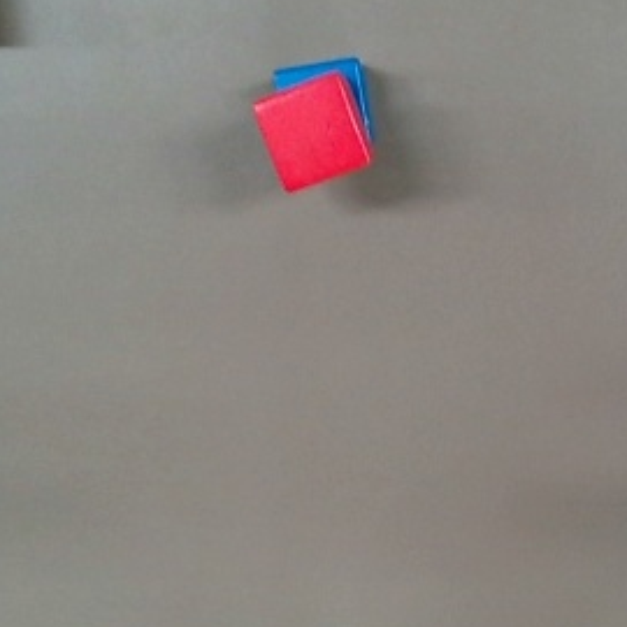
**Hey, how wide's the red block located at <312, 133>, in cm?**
My estimate is 5.0 cm.

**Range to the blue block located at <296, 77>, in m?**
0.509 m from the camera.

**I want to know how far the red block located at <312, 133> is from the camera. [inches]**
About 18.4 in.

